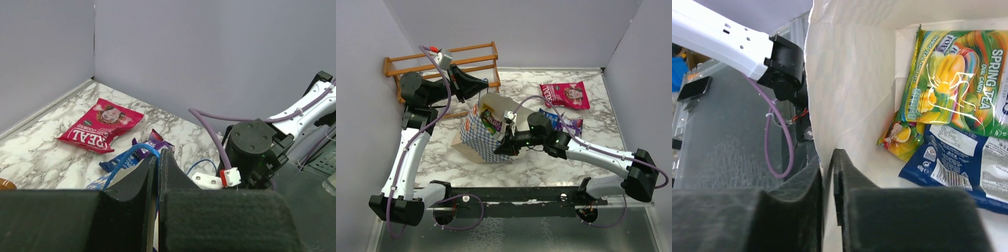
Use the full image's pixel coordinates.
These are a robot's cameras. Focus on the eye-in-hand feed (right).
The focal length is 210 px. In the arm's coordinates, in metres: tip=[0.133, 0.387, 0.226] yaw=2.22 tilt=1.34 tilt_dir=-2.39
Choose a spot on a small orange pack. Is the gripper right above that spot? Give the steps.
Small orange pack: at (897, 137)
Going straight down, the gripper lands at: (889, 189)
Error right in the image ≈ 0.031 m
Error up in the image ≈ 0.056 m
Image right, in the arm's axes = (cos(yaw), sin(yaw)) = (cos(2.22), sin(2.22)) = (-0.605, 0.797)
Image up, in the arm's axes = (-sin(yaw), cos(yaw)) = (-0.797, -0.605)
Move = error right × image right + error up × image up = 0.031 × (-0.605, 0.797) + 0.056 × (-0.797, -0.605) = (-0.063, -0.009) m
Target = tip + move = (0.133, 0.387) + (-0.063, -0.009) = (0.070, 0.378) m
Length of the move = √((-0.063)² + (-0.009)²) = 0.064 m
Lined up (within 0.02 m)? 0.064 ≥ 0.02, so no
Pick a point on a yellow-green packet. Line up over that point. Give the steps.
Yellow-green packet: at (950, 79)
Going straight down, the gripper lands at: (889, 189)
Error right in the image ≈ 0.107 m
Error up in the image ≈ 0.111 m
Image right, in the arm's axes = (cos(yaw), sin(yaw)) = (cos(2.22), sin(2.22)) = (-0.605, 0.797)
Image up, in the arm's axes = (-sin(yaw), cos(yaw)) = (-0.797, -0.605)
Move = error right × image right + error up × image up = 0.107 × (-0.605, 0.797) + 0.111 × (-0.797, -0.605) = (-0.153, 0.018) m
Target = tip + move = (0.133, 0.387) + (-0.153, 0.018) = (-0.020, 0.405) m
Length of the move = √((-0.153)² + 0.018²) = 0.154 m
Lined up before moving (within 0.02 m)? 0.154 ≥ 0.02, so no
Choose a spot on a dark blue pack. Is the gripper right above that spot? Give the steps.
Dark blue pack: at (955, 165)
Going straight down, the gripper lands at: (889, 189)
Error right in the image ≈ 0.092 m
Error up in the image ≈ 0.013 m
Image right, in the arm's axes = (cos(yaw), sin(yaw)) = (cos(2.22), sin(2.22)) = (-0.605, 0.797)
Image up, in the arm's axes = (-sin(yaw), cos(yaw)) = (-0.797, -0.605)
Move = error right × image right + error up × image up = 0.092 × (-0.605, 0.797) + 0.013 × (-0.797, -0.605) = (-0.066, 0.065) m
Target = tip + move = (0.133, 0.387) + (-0.066, 0.065) = (0.067, 0.452) m
Length of the move = √((-0.066)² + 0.065²) = 0.093 m
Lined up (within 0.02 m)? 0.093 ≥ 0.02, so no
